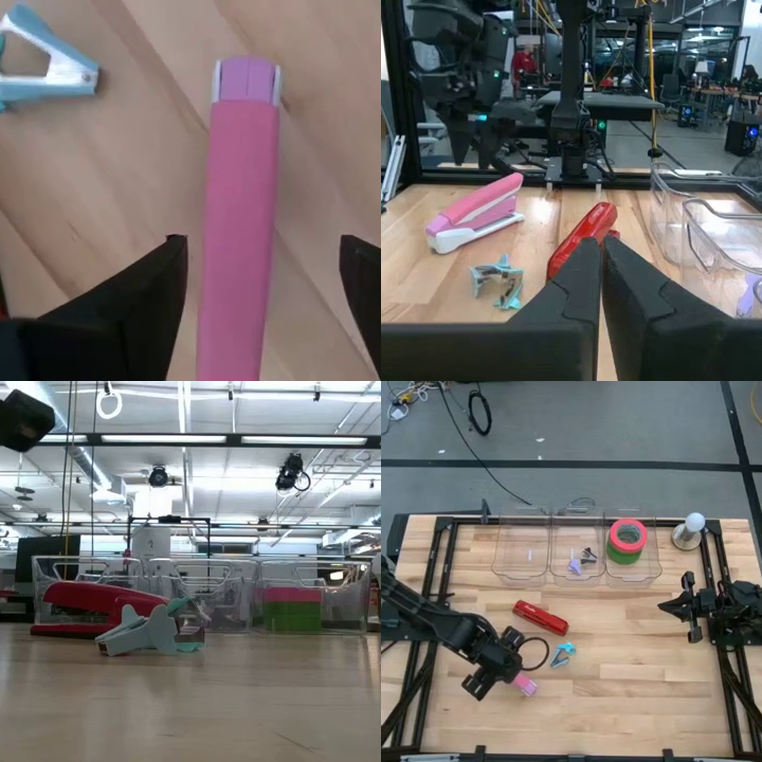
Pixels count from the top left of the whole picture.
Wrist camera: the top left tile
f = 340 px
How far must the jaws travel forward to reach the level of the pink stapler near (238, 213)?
1.7 in.
